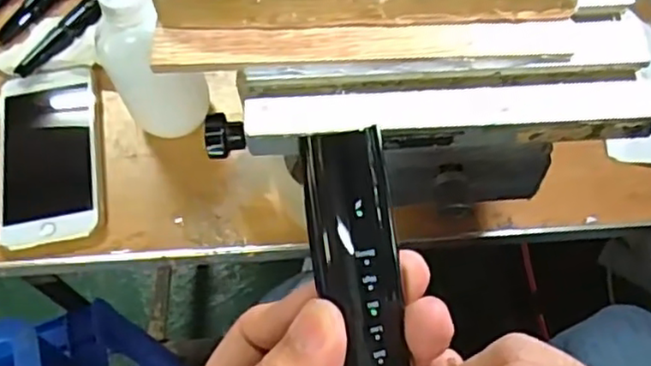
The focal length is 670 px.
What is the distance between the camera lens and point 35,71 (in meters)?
0.588

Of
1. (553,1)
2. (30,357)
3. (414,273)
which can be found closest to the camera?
(414,273)

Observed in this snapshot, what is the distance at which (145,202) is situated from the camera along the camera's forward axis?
541 mm

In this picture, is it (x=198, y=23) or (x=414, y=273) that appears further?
(x=198, y=23)

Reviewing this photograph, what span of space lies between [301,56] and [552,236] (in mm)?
293

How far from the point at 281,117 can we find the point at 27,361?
1.336 ft

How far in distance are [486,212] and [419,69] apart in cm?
23.6

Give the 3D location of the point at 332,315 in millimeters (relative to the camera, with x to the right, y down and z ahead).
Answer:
(2, 40, 202)

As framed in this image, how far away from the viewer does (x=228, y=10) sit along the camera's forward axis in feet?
1.035

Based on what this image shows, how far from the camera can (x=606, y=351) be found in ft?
1.860

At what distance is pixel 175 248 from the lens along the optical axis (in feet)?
1.717

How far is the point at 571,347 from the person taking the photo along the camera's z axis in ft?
1.927

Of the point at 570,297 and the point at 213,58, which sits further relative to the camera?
the point at 570,297

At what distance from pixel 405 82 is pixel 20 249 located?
0.352 metres

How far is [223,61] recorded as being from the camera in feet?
1.052

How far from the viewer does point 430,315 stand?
209 millimetres

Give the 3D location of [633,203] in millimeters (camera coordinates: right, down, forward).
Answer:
(242, 16, 517)

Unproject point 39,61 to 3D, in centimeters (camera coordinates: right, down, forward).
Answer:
(-24.2, -10.3, 59.1)

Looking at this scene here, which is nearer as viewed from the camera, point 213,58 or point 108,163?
point 213,58

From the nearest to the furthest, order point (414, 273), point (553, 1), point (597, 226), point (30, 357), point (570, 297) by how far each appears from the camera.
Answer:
point (414, 273) < point (553, 1) < point (597, 226) < point (30, 357) < point (570, 297)

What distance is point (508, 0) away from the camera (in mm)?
307

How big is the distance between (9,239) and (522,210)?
392mm

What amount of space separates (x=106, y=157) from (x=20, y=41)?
143mm
